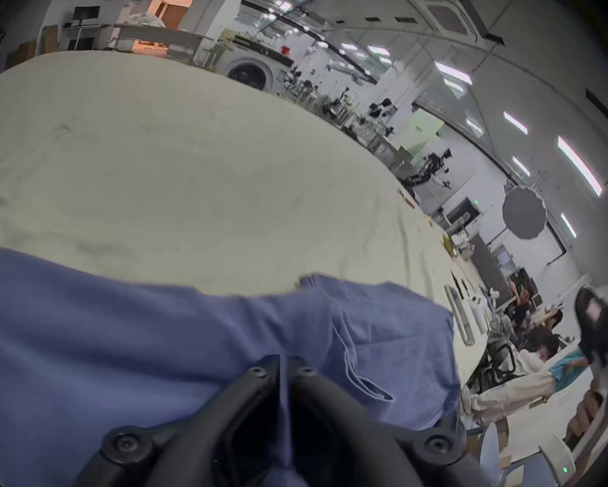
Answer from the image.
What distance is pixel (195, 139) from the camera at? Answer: About 9.4 inches
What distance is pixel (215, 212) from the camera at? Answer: About 7.1 inches
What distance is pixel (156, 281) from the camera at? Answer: About 4.4 inches
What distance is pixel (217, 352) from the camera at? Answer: About 3.3 inches
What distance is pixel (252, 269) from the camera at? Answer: About 6.5 inches
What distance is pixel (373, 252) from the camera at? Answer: About 12.5 inches
